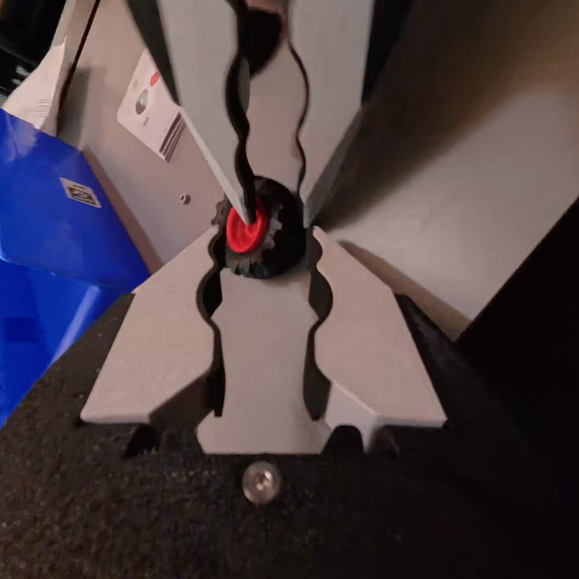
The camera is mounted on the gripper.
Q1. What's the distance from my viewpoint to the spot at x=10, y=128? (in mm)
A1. 280 mm

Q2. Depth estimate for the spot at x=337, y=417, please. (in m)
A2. 0.074 m

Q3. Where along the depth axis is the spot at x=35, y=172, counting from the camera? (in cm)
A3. 24.9 cm

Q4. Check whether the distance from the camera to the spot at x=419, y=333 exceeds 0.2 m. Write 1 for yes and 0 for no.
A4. 0

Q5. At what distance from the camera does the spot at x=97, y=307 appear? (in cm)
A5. 20.5 cm

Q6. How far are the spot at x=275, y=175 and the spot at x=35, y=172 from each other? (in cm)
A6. 22.1 cm

